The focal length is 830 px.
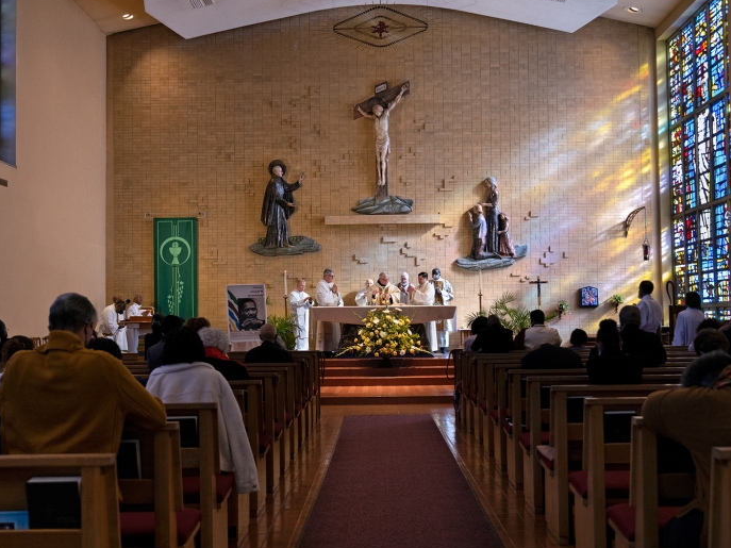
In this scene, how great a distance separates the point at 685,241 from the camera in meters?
13.9

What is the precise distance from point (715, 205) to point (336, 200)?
6.24m

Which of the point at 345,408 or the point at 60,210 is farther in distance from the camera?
the point at 60,210

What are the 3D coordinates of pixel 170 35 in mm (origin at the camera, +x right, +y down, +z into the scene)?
(-3483, -4264, 14936)

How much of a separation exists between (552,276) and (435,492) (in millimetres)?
9875

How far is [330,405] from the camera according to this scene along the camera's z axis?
9.74 metres

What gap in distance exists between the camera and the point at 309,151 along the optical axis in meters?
14.8

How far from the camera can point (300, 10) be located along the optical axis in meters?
14.6

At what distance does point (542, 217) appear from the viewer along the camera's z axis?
47.7ft

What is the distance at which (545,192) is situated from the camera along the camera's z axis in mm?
14599

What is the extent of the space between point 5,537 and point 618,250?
13.6 m

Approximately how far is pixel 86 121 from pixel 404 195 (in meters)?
5.55

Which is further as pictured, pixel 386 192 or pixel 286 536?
pixel 386 192

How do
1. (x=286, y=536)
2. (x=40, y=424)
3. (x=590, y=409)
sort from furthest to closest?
(x=286, y=536) → (x=590, y=409) → (x=40, y=424)

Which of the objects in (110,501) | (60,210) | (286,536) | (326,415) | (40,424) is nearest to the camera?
(110,501)

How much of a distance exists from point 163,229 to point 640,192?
27.7ft

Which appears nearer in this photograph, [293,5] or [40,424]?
[40,424]

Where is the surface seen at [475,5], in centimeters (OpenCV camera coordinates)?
(189, -462, 1432)

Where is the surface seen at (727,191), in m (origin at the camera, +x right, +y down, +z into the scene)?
(5.41, -1.24, 12.36)

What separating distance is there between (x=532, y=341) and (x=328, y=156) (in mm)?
8692

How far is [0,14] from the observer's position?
1148 cm

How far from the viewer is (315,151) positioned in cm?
1479

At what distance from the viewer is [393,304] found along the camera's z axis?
12.7 meters
